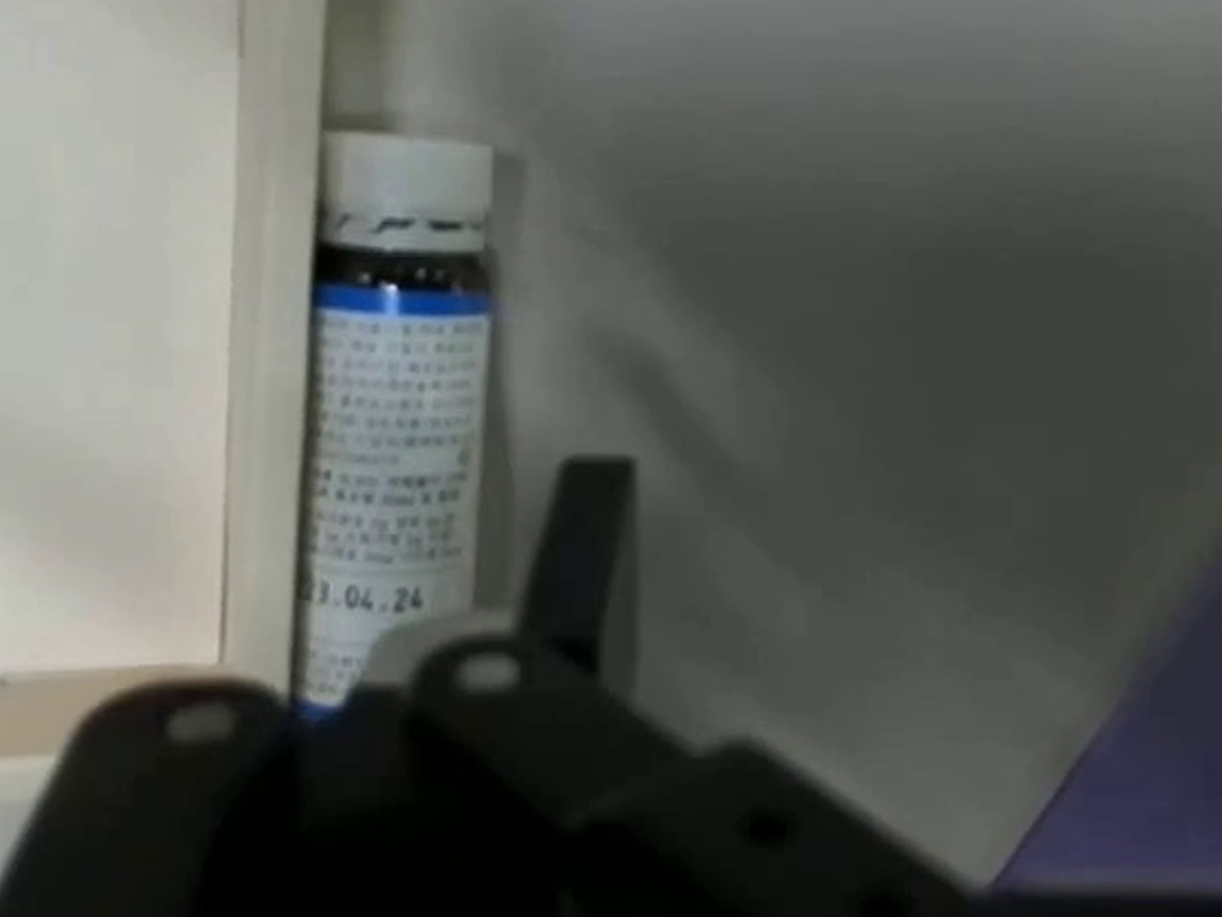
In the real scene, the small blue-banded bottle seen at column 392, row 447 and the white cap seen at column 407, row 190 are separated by 3 cm, point to point.
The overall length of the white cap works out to 2 cm.
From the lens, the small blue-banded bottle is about 21 cm away.
